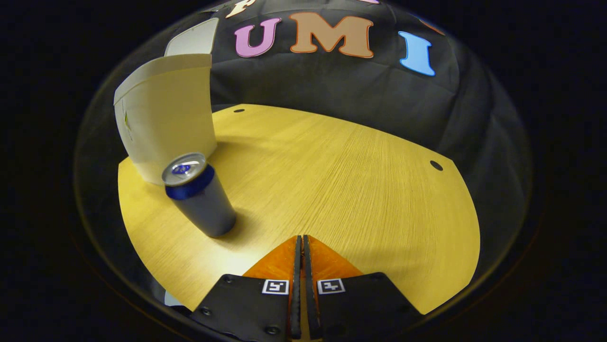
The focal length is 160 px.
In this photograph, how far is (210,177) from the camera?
0.14 meters

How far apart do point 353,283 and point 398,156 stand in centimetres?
44.0

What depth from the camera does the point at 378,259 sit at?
6.64 inches

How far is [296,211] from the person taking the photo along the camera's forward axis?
0.23 metres

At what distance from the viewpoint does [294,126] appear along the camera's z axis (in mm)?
477

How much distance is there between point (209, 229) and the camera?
16.3 centimetres

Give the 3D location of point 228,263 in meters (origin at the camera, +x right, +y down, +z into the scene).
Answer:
(-0.090, 0.110, 0.155)

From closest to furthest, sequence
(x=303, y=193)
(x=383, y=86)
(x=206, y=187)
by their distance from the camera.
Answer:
1. (x=206, y=187)
2. (x=303, y=193)
3. (x=383, y=86)

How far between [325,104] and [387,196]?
0.55 m

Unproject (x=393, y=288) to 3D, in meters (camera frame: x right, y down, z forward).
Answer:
(0.048, 0.060, 0.052)

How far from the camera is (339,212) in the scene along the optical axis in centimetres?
23.0

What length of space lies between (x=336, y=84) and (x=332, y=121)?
19.8cm

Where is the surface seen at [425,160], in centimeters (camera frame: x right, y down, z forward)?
(41.5, -9.6, 39.3)

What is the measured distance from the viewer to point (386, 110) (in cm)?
50.3

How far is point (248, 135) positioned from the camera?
413 mm

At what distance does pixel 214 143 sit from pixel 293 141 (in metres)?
0.21

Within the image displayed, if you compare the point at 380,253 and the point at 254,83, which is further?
the point at 254,83

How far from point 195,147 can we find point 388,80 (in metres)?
0.69

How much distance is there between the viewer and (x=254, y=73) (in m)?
0.57

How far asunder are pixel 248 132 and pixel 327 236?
397mm

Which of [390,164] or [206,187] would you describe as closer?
[206,187]

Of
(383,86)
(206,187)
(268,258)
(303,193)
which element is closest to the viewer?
(268,258)
